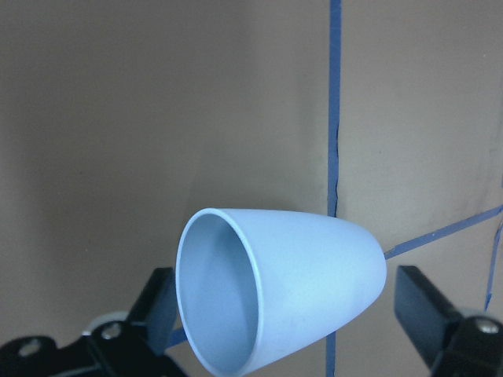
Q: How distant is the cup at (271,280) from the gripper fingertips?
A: About 0.9 cm
